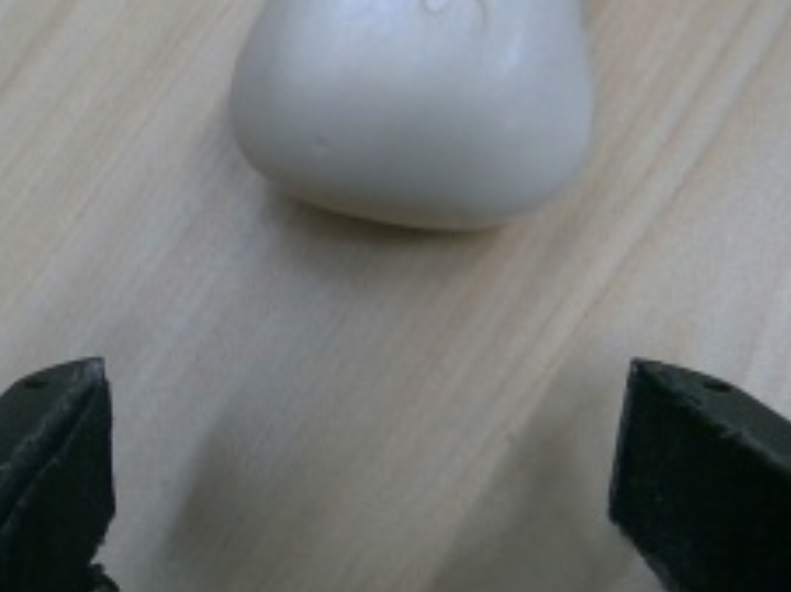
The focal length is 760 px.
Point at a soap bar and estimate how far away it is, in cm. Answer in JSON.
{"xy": [414, 78], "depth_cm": 9.8}
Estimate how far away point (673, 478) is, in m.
0.083
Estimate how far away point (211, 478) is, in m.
0.123
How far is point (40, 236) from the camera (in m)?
0.135
